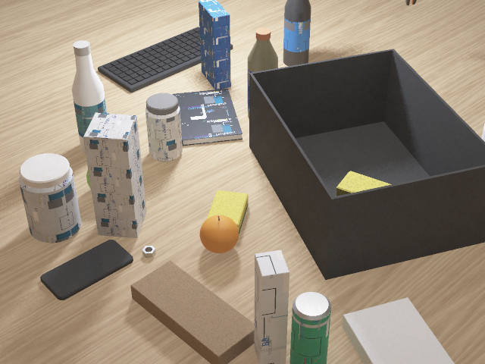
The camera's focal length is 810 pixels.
Compare the depth of the can at 310,328 and the phone at 86,269; which is closer to the camera? -> the can
For this image, determine the depth of the box at 270,307. Round it. -> about 1.1m
what depth is the jar at 49,198 at
Round it. -> about 1.3m
Camera-to-point 84,184 range? Round it. -> about 1.5m
From where this photo was taken, how far away is point 280,55? Round it. -> about 1.9m
please estimate depth for point 275,10
Round it. -> about 2.1m
What's the camera depth reading for point 220,61? Round it. -> about 1.8m
Which one is deeper in the image, point 280,358 or point 435,249? -> point 435,249
